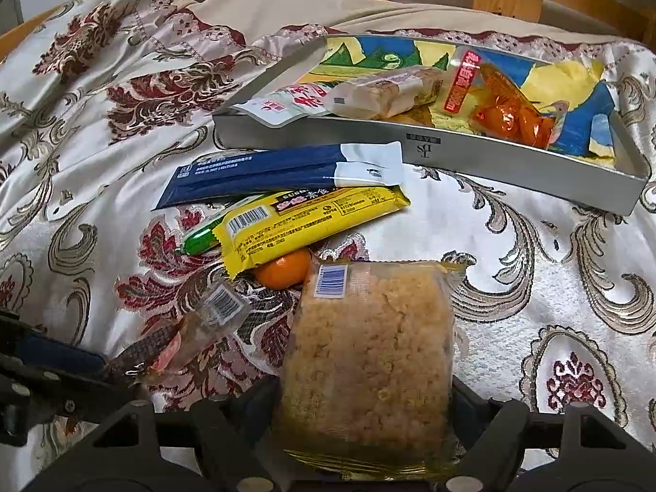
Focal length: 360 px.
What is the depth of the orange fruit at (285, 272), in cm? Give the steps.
Actual size ≈ 1.7 cm
Edges: (279, 258), (292, 286)
Apparent size = √((292 − 279)² + (286 − 258)²) = 31 px
Distance from the camera = focal length × actual size / apparent size = 360 × 1.7 / 31 = 19.7 cm
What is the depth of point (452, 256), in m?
0.197
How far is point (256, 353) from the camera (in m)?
0.169
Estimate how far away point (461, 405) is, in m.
0.112
